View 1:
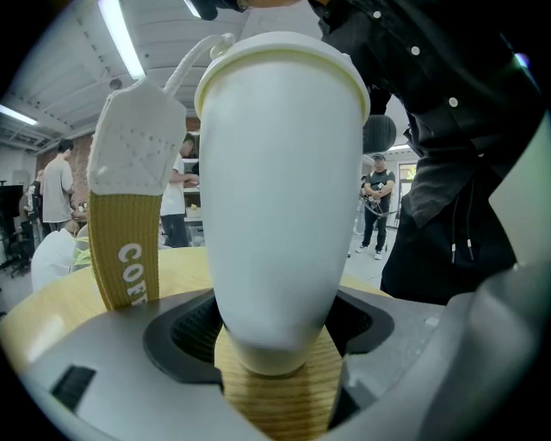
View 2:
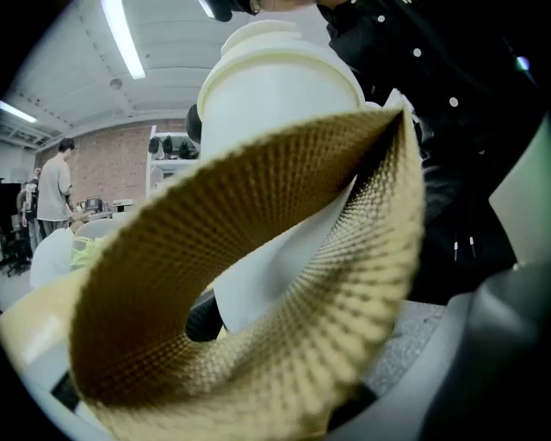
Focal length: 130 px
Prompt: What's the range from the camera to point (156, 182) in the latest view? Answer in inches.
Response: Around 72.8 inches.

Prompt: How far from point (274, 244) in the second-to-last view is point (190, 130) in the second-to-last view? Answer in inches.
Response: The distance is about 124.7 inches.

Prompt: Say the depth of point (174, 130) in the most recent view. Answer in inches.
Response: Somewhere near 74.3 inches.

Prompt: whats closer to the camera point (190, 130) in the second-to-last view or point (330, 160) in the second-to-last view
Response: Point (330, 160) in the second-to-last view is the nearer one.

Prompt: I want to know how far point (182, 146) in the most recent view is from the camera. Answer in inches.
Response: The depth is 59.0 inches.

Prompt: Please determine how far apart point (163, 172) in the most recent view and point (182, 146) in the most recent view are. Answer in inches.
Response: Straight line: 33.3 inches.

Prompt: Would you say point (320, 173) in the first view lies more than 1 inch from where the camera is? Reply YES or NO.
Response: YES

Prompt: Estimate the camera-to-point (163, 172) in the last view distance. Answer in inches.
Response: 74.1 inches or so.

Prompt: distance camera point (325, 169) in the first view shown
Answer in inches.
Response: I'd say 2.4 inches.

